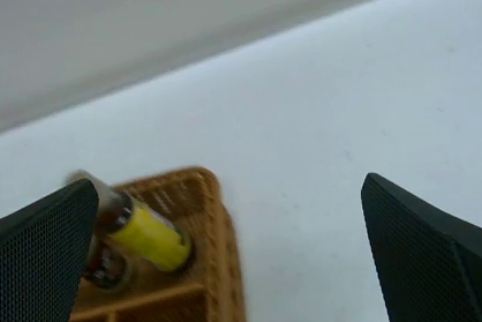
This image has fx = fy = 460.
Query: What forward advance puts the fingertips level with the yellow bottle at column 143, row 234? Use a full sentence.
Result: In the gripper's forward direction, the gap from the tips to the yellow bottle at column 143, row 234 measures 9.5 cm.
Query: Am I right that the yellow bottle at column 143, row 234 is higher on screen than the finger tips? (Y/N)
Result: N.
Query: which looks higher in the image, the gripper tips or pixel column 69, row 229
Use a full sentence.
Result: In the image, the gripper tips appear higher than pixel column 69, row 229.
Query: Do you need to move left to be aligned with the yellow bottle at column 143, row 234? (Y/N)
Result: Y
